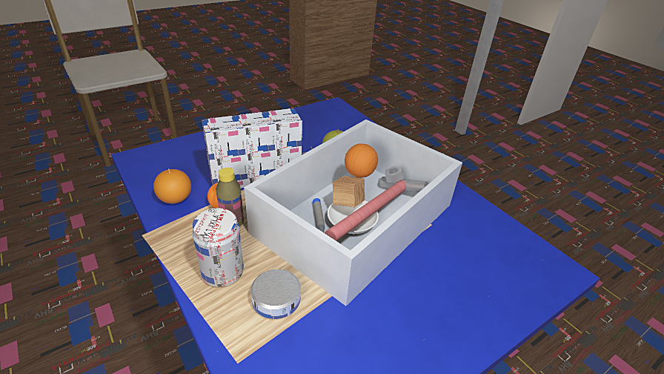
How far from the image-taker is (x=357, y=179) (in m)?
0.87

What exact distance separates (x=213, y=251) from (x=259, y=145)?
0.31 meters

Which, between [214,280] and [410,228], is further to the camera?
[410,228]

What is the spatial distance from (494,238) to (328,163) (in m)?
0.40

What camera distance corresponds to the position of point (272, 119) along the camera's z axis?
2.991 ft

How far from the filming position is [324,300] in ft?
2.39

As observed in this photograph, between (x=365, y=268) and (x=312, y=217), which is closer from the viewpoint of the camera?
(x=365, y=268)

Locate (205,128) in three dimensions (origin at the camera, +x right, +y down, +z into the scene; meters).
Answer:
(-0.264, -0.122, 0.864)

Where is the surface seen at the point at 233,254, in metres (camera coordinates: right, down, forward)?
(-0.168, 0.116, 0.705)

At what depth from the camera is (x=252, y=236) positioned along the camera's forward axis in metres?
0.84

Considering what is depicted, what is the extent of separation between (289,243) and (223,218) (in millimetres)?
131

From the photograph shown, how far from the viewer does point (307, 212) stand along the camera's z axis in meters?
0.91

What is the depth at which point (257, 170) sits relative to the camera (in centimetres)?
95.1

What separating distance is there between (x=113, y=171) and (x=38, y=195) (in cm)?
35.7

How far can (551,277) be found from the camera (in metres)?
0.80

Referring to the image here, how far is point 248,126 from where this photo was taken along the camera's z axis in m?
0.88
